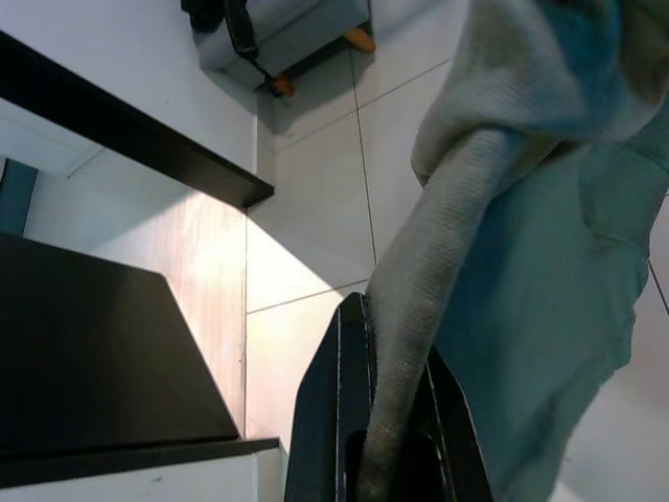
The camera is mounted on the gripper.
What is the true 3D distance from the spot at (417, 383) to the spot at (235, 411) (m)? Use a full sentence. The actual distance between the spot at (417, 383) and the spot at (235, 411) is close to 1.174 metres.
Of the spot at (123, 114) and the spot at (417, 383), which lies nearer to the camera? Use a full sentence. Comparing how far the spot at (123, 114) and the spot at (417, 383) are from the camera, the nearer is the spot at (417, 383).
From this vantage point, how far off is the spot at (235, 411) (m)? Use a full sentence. Measured from the camera, the spot at (235, 411) is 1.129 metres away.
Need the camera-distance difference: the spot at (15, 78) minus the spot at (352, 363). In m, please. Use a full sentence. Seen from the camera, the spot at (15, 78) lies further off than the spot at (352, 363) by about 0.799 metres.
